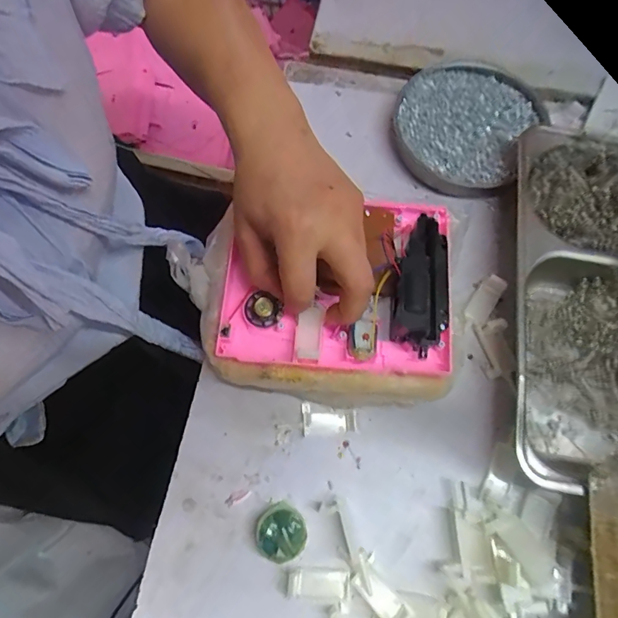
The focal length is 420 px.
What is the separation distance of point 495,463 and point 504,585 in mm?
76

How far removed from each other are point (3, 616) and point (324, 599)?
2.203 ft

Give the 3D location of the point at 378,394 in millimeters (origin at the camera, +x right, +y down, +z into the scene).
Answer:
(48, 60, 294)

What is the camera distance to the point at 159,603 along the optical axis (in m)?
0.275

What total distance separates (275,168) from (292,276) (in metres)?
0.066

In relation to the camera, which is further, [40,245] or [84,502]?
[84,502]

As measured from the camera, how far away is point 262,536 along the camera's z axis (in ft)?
0.907

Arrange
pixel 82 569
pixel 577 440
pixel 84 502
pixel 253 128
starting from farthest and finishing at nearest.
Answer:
pixel 82 569, pixel 84 502, pixel 577 440, pixel 253 128

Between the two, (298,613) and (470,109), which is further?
(470,109)

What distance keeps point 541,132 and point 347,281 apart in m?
0.239

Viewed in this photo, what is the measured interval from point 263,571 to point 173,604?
2.40 inches

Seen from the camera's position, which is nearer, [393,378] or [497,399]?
[393,378]

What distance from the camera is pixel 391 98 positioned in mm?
401

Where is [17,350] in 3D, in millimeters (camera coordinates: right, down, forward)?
(-167, 24, 242)

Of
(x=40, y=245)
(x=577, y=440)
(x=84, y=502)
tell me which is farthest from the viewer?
(x=84, y=502)

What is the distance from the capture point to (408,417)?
317 millimetres

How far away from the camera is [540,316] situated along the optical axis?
320 millimetres

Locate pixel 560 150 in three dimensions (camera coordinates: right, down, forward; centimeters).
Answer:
(20.7, -13.0, 34.6)

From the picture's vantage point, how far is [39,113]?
0.752 ft

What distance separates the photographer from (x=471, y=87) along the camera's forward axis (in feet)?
1.292

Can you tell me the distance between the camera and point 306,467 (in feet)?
1.001

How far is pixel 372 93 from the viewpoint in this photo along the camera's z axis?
40.5 centimetres
